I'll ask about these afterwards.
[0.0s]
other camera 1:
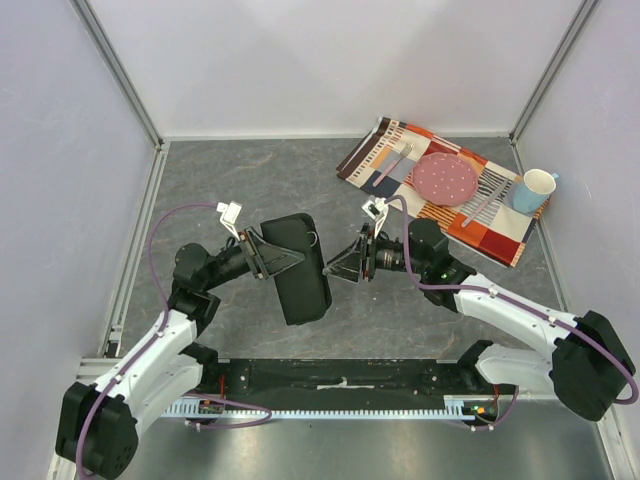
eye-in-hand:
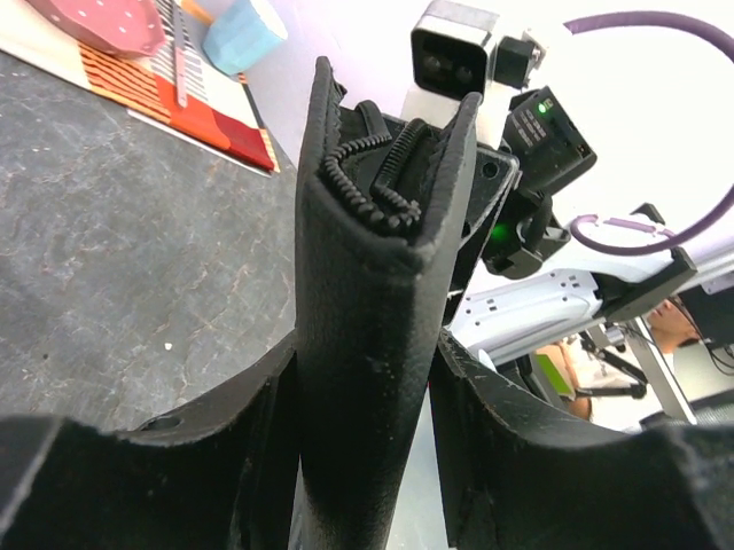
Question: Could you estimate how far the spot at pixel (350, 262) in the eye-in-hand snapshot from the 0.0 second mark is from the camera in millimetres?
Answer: Around 72 millimeters

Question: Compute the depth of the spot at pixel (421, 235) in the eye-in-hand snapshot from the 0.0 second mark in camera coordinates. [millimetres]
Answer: Around 72 millimeters

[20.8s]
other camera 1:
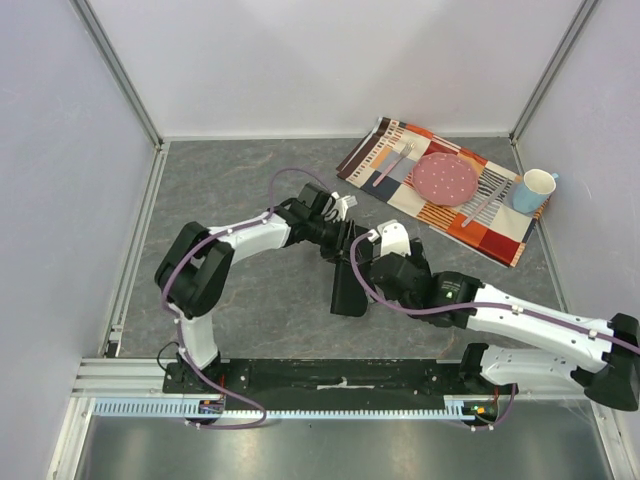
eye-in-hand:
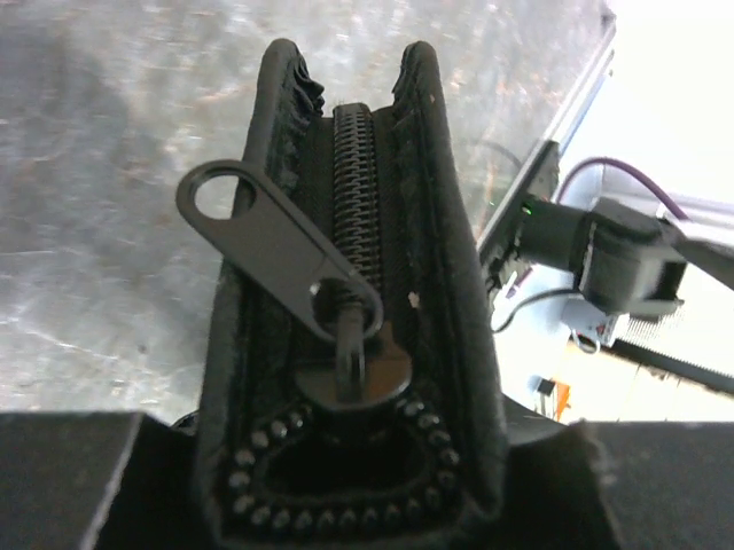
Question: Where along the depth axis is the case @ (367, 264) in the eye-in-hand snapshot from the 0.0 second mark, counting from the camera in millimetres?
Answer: Around 71 millimeters

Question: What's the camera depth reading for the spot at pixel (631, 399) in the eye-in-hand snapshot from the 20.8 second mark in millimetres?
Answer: Around 3936 millimeters

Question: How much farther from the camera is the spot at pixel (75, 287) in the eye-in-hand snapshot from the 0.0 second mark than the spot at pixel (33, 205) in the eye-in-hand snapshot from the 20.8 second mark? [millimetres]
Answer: 208 millimeters

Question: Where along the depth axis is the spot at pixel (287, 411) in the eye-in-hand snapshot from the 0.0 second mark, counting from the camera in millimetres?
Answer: Around 103 millimeters

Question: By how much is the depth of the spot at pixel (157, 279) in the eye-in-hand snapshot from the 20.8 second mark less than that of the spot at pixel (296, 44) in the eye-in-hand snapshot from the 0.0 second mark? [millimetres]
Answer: 560 millimeters

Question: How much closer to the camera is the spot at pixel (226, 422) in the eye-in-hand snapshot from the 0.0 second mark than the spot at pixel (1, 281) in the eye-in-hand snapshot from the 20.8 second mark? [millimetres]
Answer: 61 millimeters

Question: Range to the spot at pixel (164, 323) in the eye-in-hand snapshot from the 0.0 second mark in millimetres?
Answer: Around 396 millimeters

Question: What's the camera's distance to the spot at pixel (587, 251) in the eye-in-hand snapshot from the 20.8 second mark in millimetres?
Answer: Around 402 millimeters

